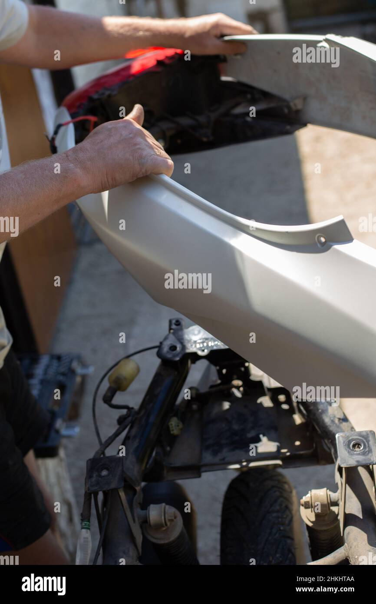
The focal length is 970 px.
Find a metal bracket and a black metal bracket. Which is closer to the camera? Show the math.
Metal bracket: at (173, 342), depth ≈ 174.2 cm
Black metal bracket: at (105, 473), depth ≈ 148.2 cm
Depths: 148.2 < 174.2
Closer to the camera: black metal bracket
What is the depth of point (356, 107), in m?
1.793
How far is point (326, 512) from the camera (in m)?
1.530
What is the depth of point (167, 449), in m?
1.698
